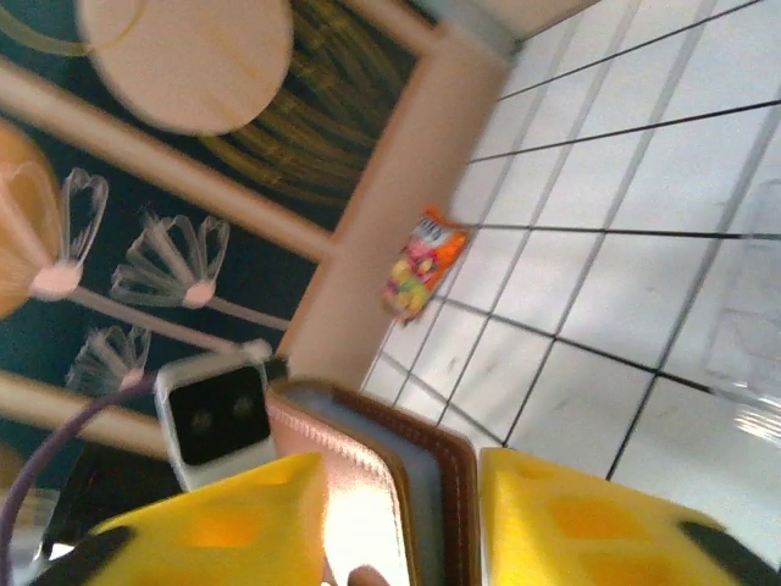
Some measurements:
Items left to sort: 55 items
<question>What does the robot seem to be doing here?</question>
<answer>Handling a brown wallet-like item</answer>
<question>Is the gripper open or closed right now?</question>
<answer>It is partly open, with its yellow fingers on either side of a brown, wallet-like item.</answer>
<question>how far sideways is the wallet at pixel <427, 476> from the tool tip
Measure in inches. Answer in JSON. Use signs: + is right.</question>
<answer>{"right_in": 0.2}</answer>
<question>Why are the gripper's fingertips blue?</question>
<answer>They aren't blue; they're yellow.</answer>
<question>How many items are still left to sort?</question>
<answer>55 items</answer>
